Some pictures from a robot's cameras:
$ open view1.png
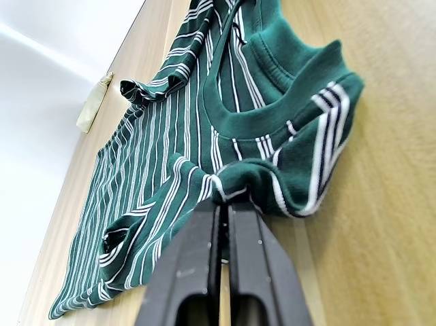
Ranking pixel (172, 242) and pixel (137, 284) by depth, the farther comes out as pixel (137, 284).
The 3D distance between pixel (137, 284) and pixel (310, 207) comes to one hundred forty-six millimetres.
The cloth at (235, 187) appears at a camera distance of eighty-five millimetres.
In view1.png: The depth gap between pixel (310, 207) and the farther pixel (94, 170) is three hundred eighty-two millimetres.
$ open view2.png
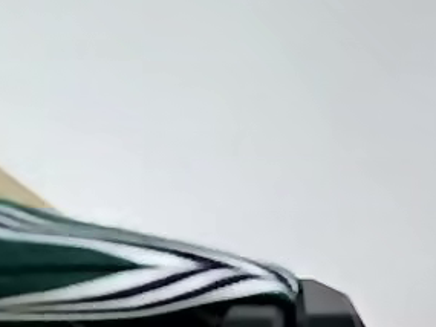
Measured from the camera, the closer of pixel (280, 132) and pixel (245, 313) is pixel (245, 313).
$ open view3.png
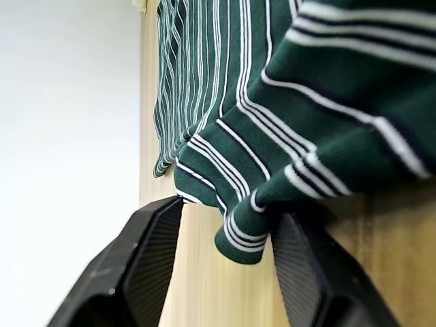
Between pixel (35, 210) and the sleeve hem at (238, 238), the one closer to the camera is the sleeve hem at (238, 238).
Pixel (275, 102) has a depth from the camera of eighty millimetres.
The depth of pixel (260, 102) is eighty-four millimetres.
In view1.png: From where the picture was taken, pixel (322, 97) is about eighty-seven millimetres away.
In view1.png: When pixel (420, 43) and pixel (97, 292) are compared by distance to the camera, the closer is pixel (420, 43).
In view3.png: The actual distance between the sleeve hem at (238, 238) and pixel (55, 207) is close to six hundred sixty-two millimetres.
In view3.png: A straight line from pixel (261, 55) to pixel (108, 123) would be six hundred sixty-three millimetres long.
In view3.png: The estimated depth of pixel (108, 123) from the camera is six hundred forty-six millimetres.
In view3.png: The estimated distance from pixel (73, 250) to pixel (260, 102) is six hundred ninety-seven millimetres.
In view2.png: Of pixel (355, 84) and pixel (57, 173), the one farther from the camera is pixel (57, 173).
